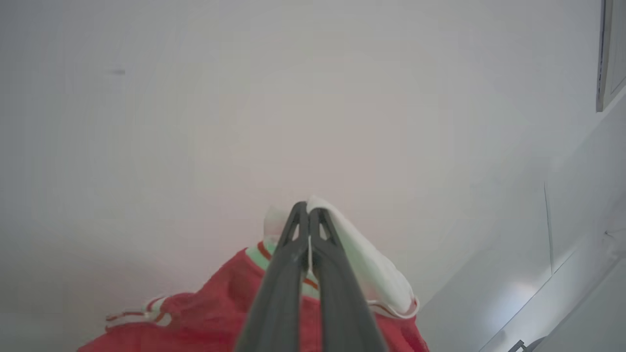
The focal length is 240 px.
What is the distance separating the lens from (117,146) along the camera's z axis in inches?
9.94

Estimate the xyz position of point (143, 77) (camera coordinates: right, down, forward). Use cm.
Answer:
(-17.7, -11.2, 23.8)

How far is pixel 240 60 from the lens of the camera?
0.857ft

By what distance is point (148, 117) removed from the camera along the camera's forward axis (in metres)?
0.253

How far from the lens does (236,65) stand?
0.856ft

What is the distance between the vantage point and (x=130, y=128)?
251mm

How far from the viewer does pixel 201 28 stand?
242 mm

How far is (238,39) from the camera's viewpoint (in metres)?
0.256

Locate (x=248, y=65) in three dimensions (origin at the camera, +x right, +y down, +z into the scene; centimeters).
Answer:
(-7.4, -13.6, 26.5)

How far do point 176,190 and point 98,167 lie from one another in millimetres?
83

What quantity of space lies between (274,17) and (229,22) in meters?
0.050

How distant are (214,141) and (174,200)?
0.089 metres

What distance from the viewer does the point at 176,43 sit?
0.239 metres

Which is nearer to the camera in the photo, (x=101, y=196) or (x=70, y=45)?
(x=70, y=45)

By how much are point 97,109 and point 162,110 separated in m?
0.062
